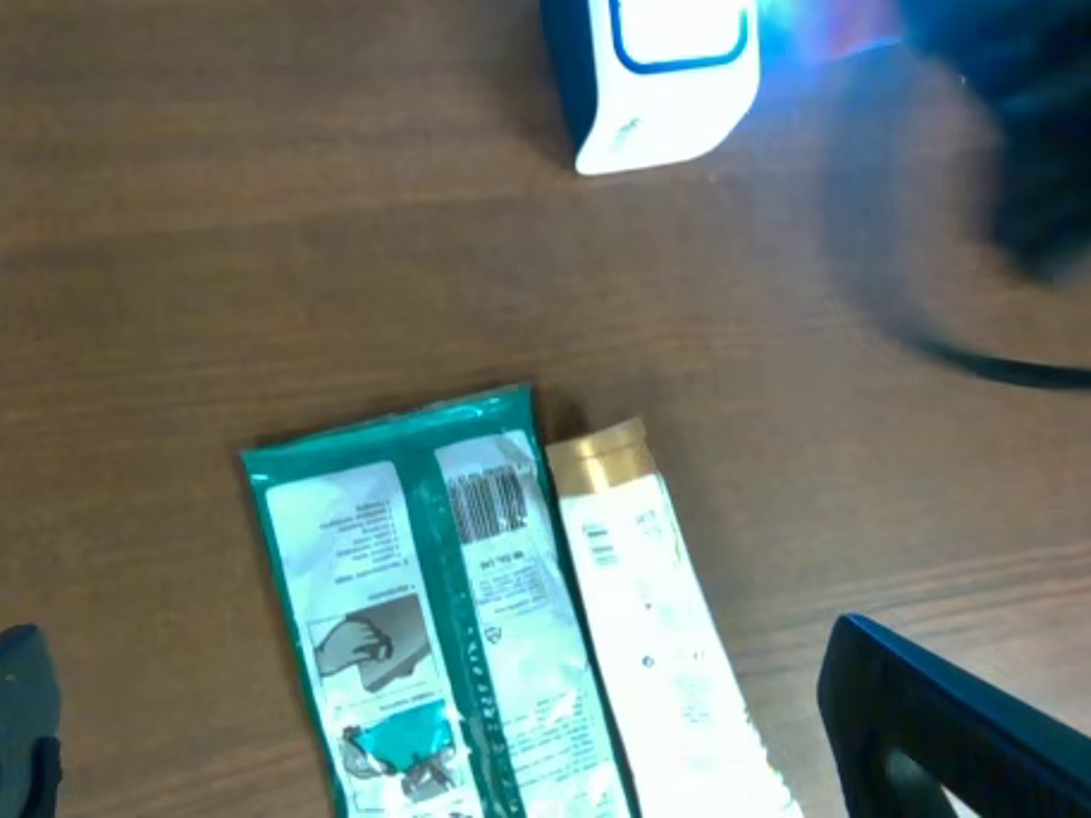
[request] What gripper opening do I need for the barcode near 485,494?
[reply] 3.5 cm
